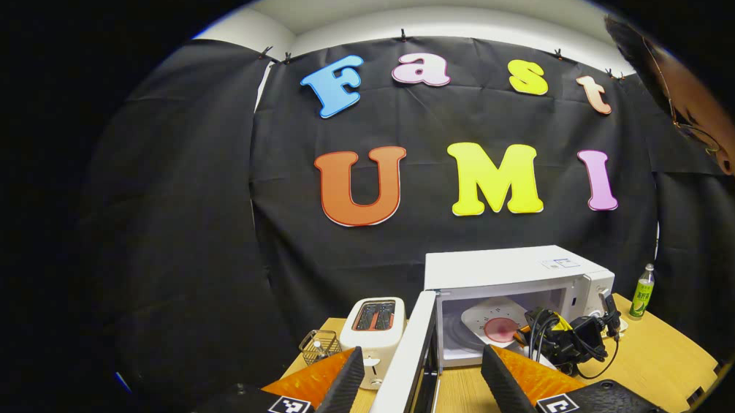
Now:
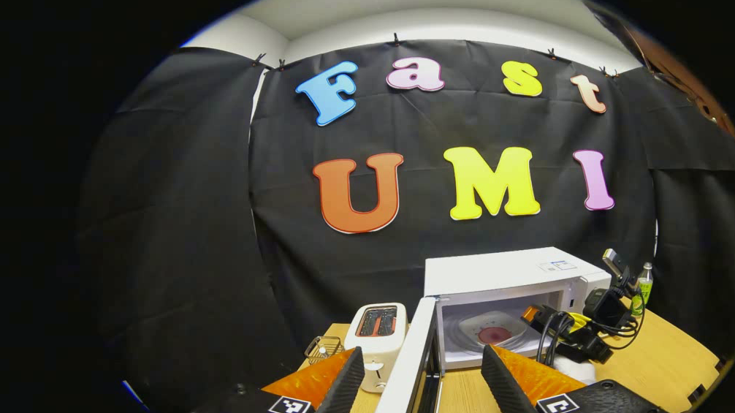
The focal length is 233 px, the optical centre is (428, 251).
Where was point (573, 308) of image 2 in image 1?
[576, 307]
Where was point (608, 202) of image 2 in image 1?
[612, 203]
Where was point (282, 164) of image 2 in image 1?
[283, 156]
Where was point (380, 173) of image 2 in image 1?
[382, 166]
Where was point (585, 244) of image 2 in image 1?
[587, 244]
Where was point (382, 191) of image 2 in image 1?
[383, 185]
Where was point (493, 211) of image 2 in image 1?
[496, 208]
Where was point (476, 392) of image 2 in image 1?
[475, 391]
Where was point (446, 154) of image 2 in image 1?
[450, 149]
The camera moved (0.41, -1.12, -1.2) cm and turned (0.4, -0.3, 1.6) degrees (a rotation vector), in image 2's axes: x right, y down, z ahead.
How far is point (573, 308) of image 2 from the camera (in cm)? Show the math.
In image 1: (576, 307)
Lens distortion: too large to triangulate
Estimated depth ≈ 41.9 cm
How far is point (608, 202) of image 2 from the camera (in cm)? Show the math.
In image 1: (612, 203)
Lens distortion: too large to triangulate
Estimated depth ≈ 73.2 cm
